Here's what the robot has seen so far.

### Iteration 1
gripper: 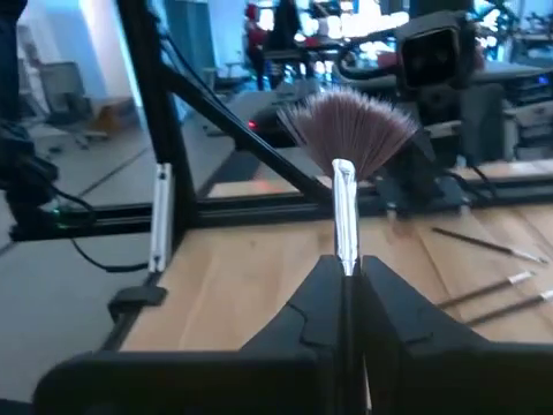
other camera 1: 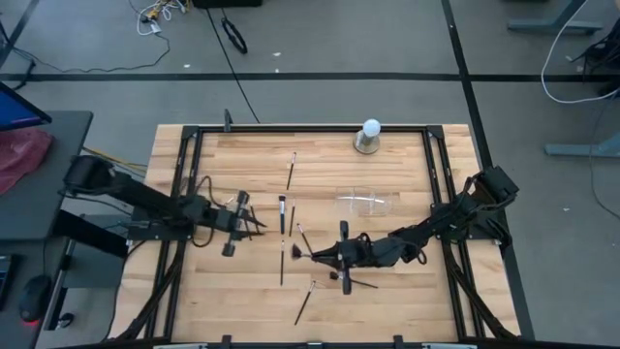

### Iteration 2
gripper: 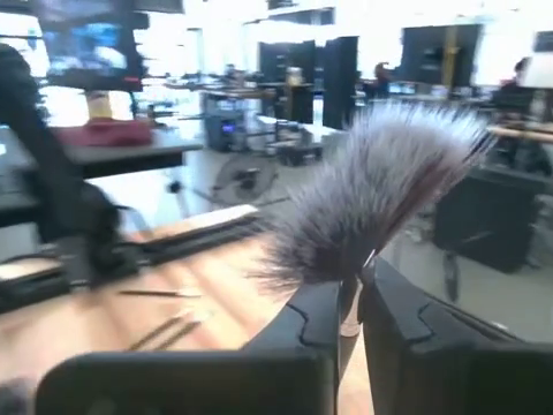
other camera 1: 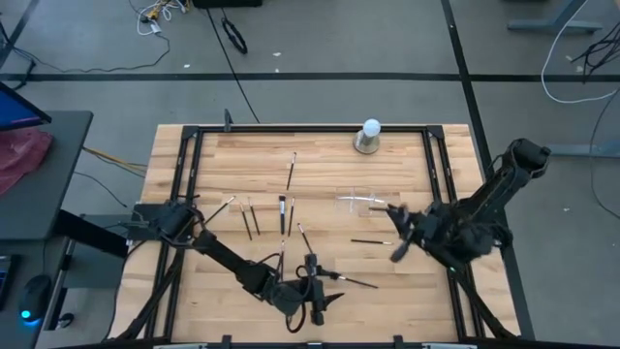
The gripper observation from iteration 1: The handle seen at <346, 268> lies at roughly 0.3 feet from the camera.

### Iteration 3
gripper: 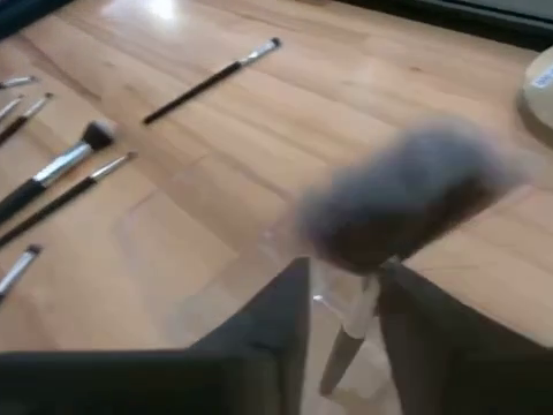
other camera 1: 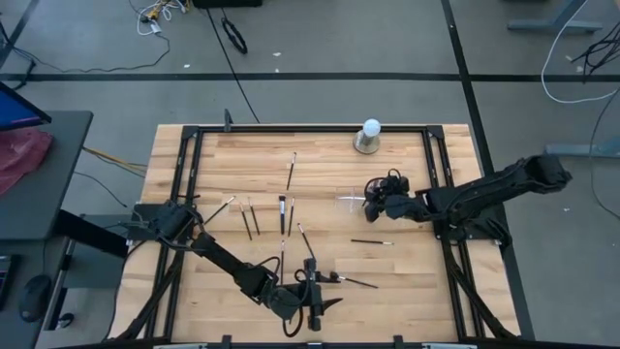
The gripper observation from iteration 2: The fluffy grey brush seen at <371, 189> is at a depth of 0.3 feet.
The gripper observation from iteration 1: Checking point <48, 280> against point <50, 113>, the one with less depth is point <48, 280>.
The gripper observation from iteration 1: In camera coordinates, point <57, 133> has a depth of 14.8 feet.
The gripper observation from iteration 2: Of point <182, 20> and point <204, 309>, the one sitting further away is point <182, 20>.
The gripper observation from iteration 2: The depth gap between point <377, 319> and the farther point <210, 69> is 16.0 feet.
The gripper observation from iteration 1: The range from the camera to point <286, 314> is 0.2 feet.
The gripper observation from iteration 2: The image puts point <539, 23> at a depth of 8.6 feet.
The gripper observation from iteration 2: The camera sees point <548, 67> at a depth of 7.0 feet.
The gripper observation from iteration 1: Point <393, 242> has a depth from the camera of 1.6 feet.
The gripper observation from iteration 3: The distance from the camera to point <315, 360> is 0.6 feet.
